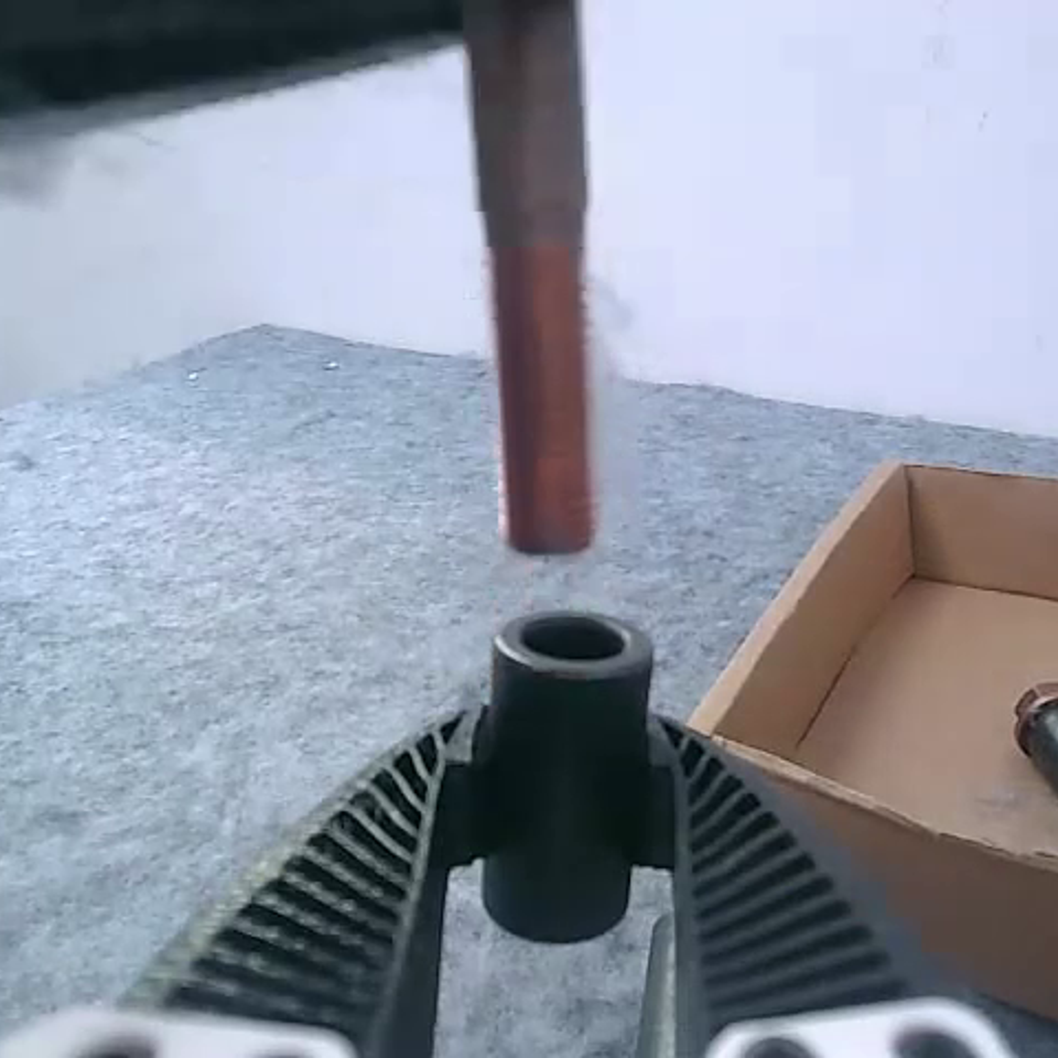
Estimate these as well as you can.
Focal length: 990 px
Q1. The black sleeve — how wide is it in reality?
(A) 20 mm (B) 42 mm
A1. (A)

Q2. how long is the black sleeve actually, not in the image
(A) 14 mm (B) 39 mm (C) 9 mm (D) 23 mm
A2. (B)

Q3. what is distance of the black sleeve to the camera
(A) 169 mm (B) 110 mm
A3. (B)

